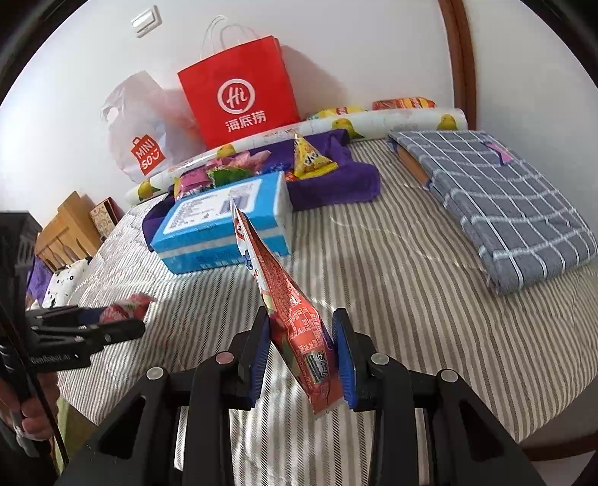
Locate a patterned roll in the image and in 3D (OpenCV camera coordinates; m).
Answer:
(374, 122), at (0.151, -0.247, 0.412)

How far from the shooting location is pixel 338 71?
0.48 metres

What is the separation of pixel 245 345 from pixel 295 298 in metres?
0.03

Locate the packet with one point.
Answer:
[126, 306]

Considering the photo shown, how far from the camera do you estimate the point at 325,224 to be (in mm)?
266

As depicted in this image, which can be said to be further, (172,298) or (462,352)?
(172,298)

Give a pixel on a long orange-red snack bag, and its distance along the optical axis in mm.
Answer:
(287,300), 107 mm

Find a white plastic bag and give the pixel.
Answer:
[143,141]

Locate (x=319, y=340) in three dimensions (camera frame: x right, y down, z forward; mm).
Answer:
(9, 43, 95)

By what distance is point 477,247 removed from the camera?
0.17 metres

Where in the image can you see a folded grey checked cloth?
(503, 209)

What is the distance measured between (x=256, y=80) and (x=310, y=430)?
55.7 cm

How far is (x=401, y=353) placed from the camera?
0.14m

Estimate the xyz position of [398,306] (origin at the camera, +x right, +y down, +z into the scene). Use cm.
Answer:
(7.9, 5.0, 16.8)

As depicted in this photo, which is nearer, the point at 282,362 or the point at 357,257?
the point at 282,362

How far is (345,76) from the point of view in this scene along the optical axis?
1.589ft

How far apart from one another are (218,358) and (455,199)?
242 mm

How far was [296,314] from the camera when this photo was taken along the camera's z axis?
0.10 meters

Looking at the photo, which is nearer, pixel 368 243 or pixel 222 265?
pixel 368 243

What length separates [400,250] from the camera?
20.9 cm

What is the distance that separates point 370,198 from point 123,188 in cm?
88.5

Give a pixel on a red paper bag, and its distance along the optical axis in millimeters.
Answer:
(237,103), 437 millimeters

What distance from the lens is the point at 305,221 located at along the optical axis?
0.28 metres
